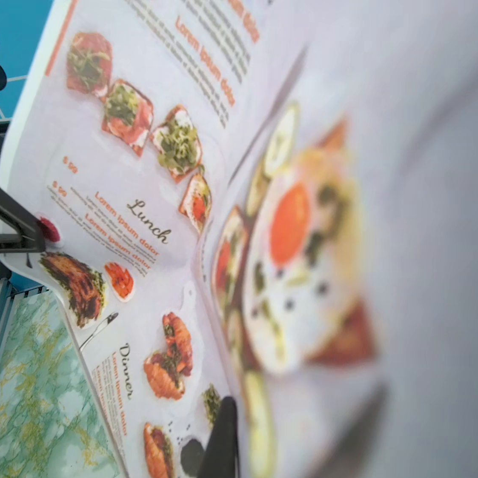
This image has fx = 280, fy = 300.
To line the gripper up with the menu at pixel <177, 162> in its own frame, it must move 2.3 inches up.
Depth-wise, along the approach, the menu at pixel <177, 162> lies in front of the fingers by 3.5 inches.
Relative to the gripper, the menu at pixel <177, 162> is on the left.
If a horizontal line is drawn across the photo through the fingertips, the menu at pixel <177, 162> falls above it.
